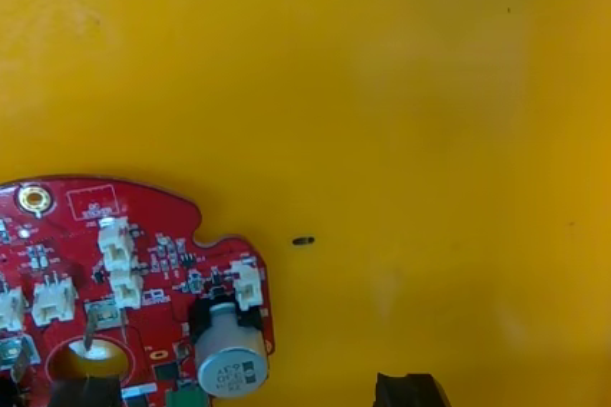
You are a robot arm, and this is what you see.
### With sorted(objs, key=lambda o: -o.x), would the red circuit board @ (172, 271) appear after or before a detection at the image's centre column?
after

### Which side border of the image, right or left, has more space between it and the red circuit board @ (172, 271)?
right

